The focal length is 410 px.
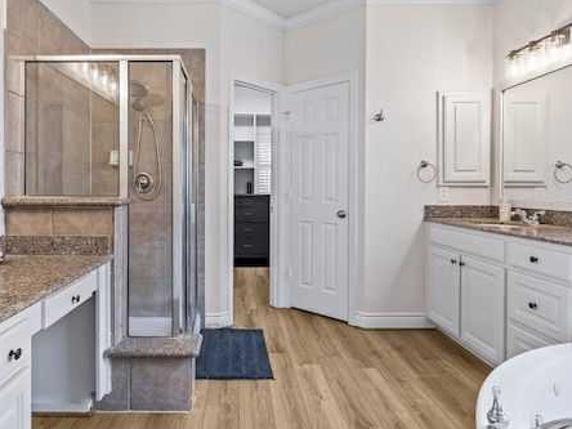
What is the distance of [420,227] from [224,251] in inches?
61.3

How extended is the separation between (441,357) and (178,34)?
303 centimetres

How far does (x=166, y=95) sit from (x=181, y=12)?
1.34 meters

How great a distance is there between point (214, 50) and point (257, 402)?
100 inches

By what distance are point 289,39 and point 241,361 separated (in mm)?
2762

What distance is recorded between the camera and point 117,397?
1.94 meters

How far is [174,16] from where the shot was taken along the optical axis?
123 inches

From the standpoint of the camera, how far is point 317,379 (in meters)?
2.41

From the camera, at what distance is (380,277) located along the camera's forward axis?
3.35 meters

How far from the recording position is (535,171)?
9.75ft

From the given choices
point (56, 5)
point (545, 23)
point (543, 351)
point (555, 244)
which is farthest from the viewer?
point (545, 23)

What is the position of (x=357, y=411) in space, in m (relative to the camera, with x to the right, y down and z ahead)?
(0.34, 0.97, 2.08)

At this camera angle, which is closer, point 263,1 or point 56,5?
point 56,5

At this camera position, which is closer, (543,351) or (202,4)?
(543,351)

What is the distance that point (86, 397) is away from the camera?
1.86 metres

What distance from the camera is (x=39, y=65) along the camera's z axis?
6.67 ft

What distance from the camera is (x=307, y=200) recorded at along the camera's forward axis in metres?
3.62

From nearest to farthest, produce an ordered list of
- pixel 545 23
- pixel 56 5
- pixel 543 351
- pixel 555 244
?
1. pixel 543 351
2. pixel 555 244
3. pixel 56 5
4. pixel 545 23

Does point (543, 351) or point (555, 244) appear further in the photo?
point (555, 244)

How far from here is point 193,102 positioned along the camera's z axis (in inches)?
117

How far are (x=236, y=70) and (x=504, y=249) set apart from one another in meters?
2.31

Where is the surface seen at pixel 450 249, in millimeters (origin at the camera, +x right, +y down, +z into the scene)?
(1109, 238, 2969)

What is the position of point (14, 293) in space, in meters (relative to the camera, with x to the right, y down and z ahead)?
(-0.81, 0.24, 1.13)
